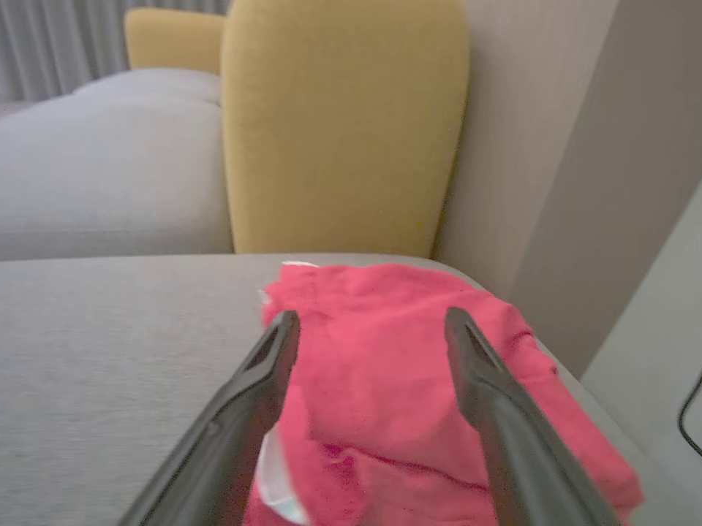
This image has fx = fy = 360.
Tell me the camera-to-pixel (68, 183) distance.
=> 53.9 cm, roughly.
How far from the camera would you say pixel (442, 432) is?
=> 12.1 cm.
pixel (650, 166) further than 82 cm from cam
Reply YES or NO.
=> NO
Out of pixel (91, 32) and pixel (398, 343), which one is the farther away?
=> Farther: pixel (91, 32)
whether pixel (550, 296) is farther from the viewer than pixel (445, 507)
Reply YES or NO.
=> YES
